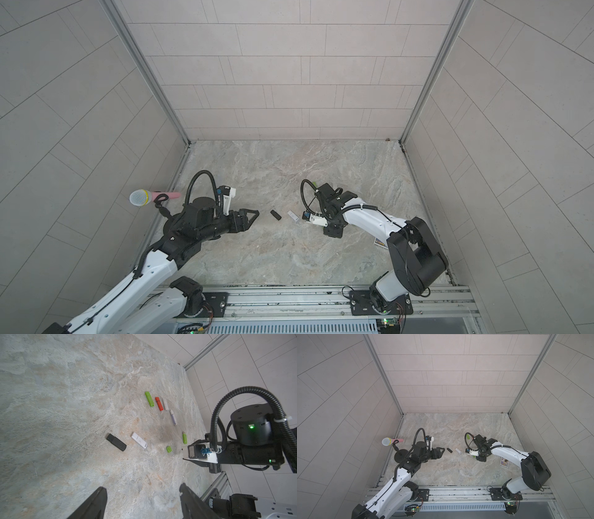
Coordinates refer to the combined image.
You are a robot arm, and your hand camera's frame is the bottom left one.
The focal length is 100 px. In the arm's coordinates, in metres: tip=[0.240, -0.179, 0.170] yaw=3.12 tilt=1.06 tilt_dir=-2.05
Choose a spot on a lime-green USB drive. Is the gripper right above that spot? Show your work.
Lime-green USB drive: pixel (184, 438)
Where the gripper would land: (96, 485)
Error right in the image ~ 0.335 m
Error up in the image ~ 0.167 m
Image right, in the arm's axes = (cos(yaw), sin(yaw)) = (cos(3.12), sin(3.12)) = (-1.000, 0.022)
Image up, in the arm's axes = (-sin(yaw), cos(yaw)) = (-0.022, -1.000)
Move = error right * image right + error up * image up = 0.335 * (-1.000, 0.022) + 0.167 * (-0.022, -1.000) = (-0.339, -0.160) m
Goal = tip + move = (0.240, -0.179) + (-0.339, -0.160) = (-0.099, -0.339) m
Length of the move = sqrt((-0.339)**2 + (-0.160)**2) = 0.375 m
Lined up (within 0.02 m)? 0.375 >= 0.02, so no
